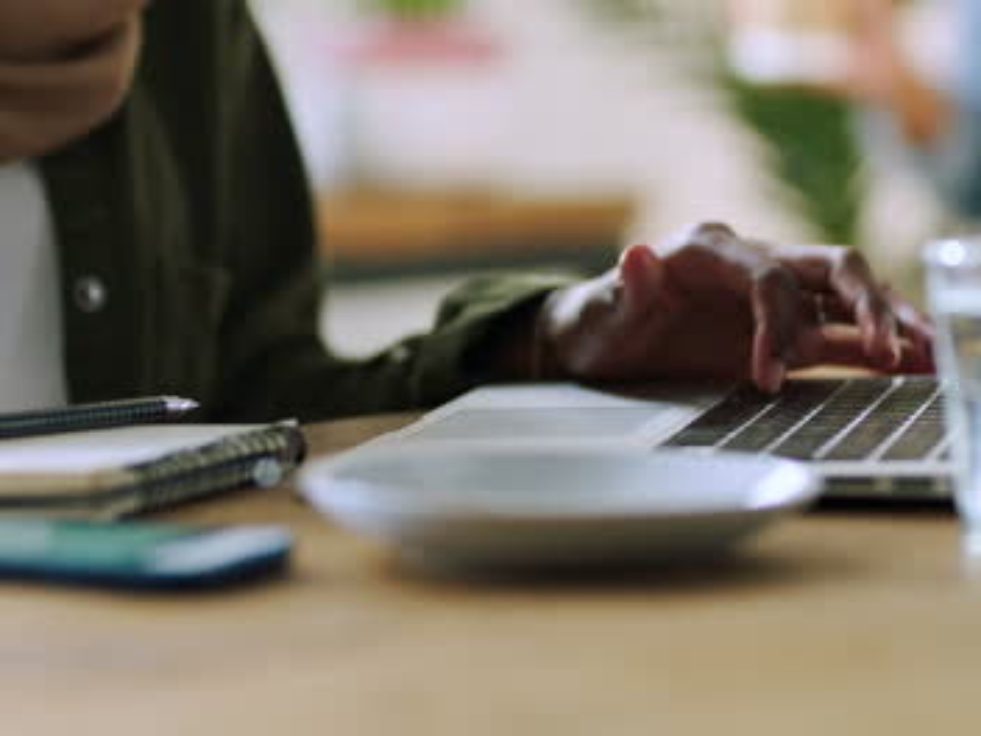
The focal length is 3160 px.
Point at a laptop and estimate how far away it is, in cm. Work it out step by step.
Pixel: (728, 422)
Opposite edges: (388, 439), (946, 439)
Size in the image = 946 - 388 = 558 px
Real size ≈ 20.0 cm
Depth = focal length · real size / size in the image = 3160 · 20.0 / 558 = 113.3 cm
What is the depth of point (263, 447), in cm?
105.0
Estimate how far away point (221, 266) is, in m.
1.543
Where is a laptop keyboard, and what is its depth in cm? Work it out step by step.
Pixel: (826, 422)
Opposite edges: (667, 441), (940, 416)
Size in the image = √((940 - 667)² + (441 - 416)²) = 274 px
Real size ≈ 9.7 cm
Depth = focal length · real size / size in the image = 3160 · 9.7 / 274 = 111.9 cm
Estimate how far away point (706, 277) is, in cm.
124.1
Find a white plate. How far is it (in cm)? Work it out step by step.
Pixel: (553, 500)
Opposite edges: (307, 494), (809, 500)
Size in the image = √((809 - 307)² + (500 - 494)²) = 502 px
Real size ≈ 14.4 cm
Depth = focal length · real size / size in the image = 3160 · 14.4 / 502 = 90.6 cm
